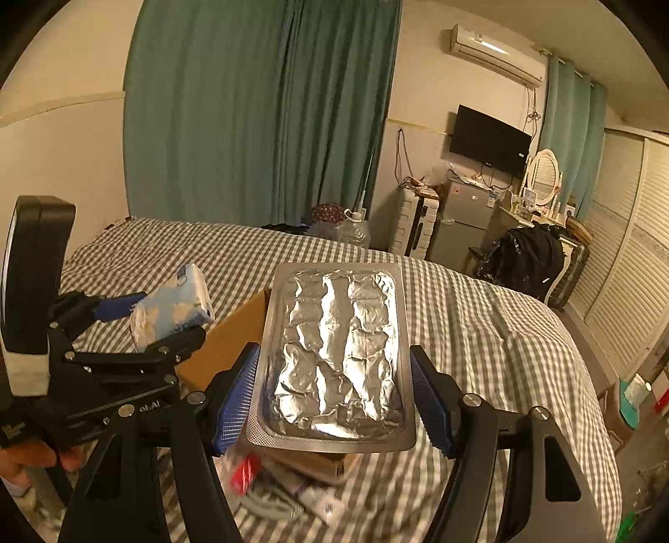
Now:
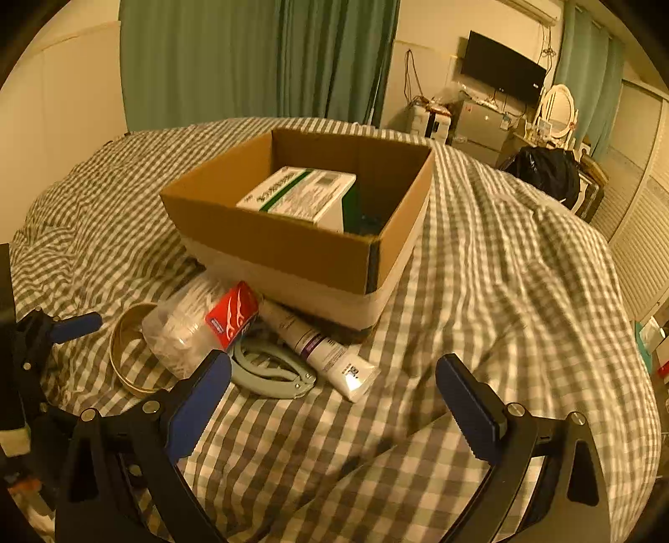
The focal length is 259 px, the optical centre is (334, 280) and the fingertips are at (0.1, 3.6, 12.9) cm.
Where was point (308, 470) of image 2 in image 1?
out of view
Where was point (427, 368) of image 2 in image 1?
[381, 506]
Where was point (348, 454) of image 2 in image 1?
out of view
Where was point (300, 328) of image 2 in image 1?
[293, 479]
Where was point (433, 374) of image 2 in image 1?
[385, 510]
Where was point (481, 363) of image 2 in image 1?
[422, 503]
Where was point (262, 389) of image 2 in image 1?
[266, 513]
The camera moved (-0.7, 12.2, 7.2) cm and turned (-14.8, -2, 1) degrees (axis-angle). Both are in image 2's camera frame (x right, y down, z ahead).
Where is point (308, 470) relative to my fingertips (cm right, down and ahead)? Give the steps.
Match in image 1: out of view, so can't triangulate
Depth by eye ≈ 14.2 cm
Right of the camera ≈ -1.8 cm
Down from the camera ≈ 13.1 cm
From the fingertips = (right, down, depth) - fingertips = (-1.8, 13.1, 14.2) - (0.1, 3.6, 12.9) = (-1.9, 9.5, 1.3) cm
Between the fingers? no
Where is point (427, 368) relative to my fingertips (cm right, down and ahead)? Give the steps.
Match in image 1: (381, 506)
Lens distortion: too large to triangulate
Depth by eye ≈ 18.2 cm
Right of the camera ≈ 7.2 cm
Down from the camera ≈ 6.8 cm
From the fingertips = (right, down, depth) - fingertips = (7.2, 6.8, 18.2) - (0.1, 3.6, 12.9) = (7.1, 3.2, 5.3) cm
Between the fingers? no
